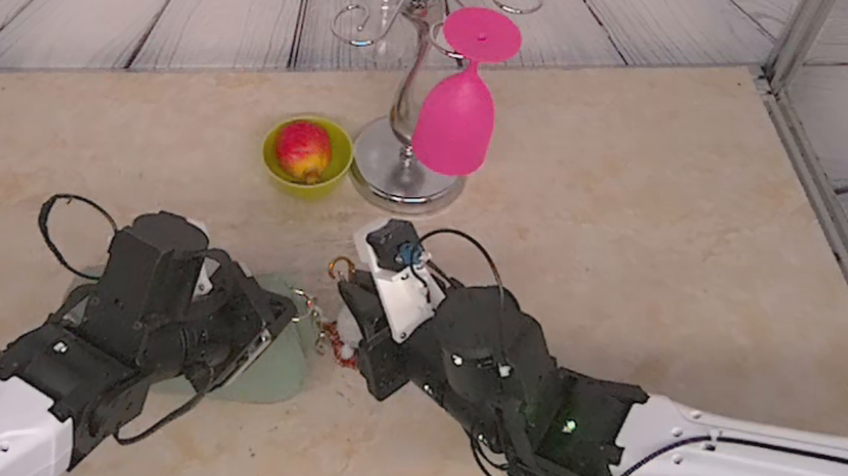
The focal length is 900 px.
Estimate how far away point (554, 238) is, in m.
1.066
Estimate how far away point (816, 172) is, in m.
1.182
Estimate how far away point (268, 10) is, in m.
1.193
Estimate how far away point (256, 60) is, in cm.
126.4
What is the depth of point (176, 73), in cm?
126.1
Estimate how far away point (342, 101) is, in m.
1.204
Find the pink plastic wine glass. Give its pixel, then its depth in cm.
(456, 116), 91.1 cm
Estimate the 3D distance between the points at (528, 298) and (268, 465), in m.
0.343
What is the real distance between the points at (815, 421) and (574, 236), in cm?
30.4
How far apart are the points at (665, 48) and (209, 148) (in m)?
0.644
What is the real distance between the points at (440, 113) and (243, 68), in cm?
41.5
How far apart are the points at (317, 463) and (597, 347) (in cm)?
32.9
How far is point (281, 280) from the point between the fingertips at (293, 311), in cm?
2.9
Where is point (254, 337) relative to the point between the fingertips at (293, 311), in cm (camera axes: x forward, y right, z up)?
-10.3, -2.9, -0.1
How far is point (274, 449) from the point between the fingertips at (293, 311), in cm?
18.2
